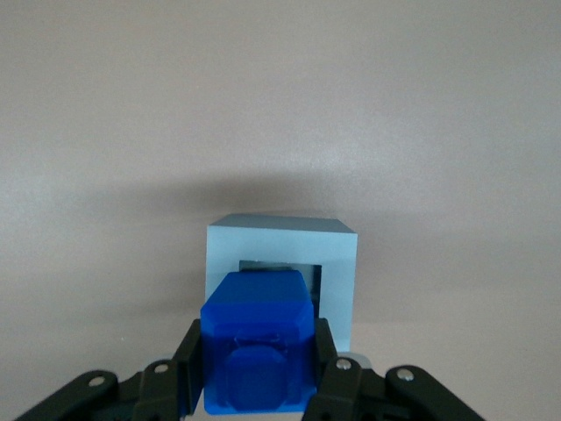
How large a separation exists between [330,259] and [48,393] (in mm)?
285

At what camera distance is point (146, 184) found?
0.933 ft

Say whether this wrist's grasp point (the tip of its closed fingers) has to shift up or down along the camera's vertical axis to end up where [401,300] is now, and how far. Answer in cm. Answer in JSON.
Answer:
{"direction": "down", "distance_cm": 2.4}

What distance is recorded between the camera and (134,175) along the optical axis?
0.284 m

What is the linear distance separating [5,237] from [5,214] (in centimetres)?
2.0

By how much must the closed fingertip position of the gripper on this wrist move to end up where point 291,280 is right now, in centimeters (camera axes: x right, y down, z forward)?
(1.4, -1.6, 2.9)

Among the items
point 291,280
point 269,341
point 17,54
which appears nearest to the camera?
point 269,341

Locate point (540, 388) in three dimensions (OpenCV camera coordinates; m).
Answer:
(0.225, 0.157, 0.295)

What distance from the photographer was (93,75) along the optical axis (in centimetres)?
27.8

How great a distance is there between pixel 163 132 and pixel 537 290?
34.7cm

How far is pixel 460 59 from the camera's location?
0.906 feet

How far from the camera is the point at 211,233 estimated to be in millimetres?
209

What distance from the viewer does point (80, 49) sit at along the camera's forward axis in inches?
10.89

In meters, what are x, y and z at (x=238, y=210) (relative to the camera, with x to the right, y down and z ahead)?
(-0.038, 0.000, 0.285)

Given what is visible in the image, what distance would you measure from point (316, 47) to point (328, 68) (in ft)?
0.065

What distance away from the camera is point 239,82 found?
0.278 m

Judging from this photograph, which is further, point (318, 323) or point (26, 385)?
point (26, 385)

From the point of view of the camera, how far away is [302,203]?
11.22 inches

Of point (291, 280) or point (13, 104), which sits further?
point (13, 104)

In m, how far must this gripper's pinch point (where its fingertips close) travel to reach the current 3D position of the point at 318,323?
0.030

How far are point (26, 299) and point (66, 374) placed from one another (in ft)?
0.244

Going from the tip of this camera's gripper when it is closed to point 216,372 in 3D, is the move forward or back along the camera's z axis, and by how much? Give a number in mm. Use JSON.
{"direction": "back", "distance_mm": 23}

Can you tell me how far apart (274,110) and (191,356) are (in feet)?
0.692

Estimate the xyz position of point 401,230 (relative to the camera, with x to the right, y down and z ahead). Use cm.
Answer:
(9.9, 1.6, 28.6)

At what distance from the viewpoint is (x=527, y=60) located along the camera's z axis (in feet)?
0.906

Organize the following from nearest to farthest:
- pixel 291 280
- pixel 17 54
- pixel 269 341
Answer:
pixel 269 341 → pixel 291 280 → pixel 17 54
